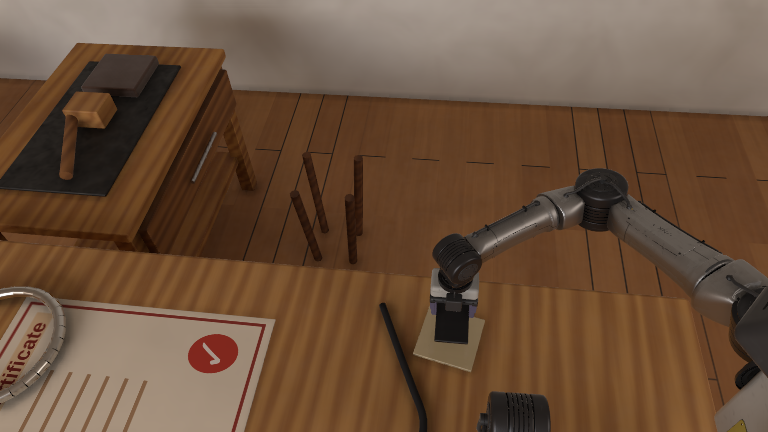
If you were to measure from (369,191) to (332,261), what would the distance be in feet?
1.366

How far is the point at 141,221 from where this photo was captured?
5.531 ft

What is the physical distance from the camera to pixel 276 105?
308.2cm

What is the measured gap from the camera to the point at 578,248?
2.406 meters

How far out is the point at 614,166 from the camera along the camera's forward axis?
2.697 m

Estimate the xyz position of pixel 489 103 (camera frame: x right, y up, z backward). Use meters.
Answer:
(0.552, 0.588, -3.022)

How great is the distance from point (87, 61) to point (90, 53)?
5.2cm

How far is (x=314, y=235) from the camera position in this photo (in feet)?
7.567

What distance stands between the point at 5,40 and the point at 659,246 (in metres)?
3.438

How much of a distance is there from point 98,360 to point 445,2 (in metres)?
2.076

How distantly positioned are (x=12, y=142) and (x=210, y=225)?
721 millimetres

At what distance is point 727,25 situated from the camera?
2.539m

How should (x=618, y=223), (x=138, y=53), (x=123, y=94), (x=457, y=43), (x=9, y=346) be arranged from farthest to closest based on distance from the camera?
1. (x=457, y=43)
2. (x=138, y=53)
3. (x=123, y=94)
4. (x=9, y=346)
5. (x=618, y=223)

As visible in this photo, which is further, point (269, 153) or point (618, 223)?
point (269, 153)

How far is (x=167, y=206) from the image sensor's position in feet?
5.916

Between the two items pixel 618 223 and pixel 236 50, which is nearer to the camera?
pixel 618 223

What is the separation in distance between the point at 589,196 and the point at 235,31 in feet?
7.490

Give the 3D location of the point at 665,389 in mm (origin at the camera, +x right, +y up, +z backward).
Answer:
(580, -357, -1190)

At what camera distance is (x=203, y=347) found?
129.1 centimetres

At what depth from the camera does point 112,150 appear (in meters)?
1.824

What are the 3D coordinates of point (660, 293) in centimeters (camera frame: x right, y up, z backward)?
(107.7, -30.2, -225.3)

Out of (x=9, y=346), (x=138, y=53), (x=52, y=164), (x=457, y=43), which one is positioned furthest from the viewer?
(x=457, y=43)

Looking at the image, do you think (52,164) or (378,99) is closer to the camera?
(52,164)
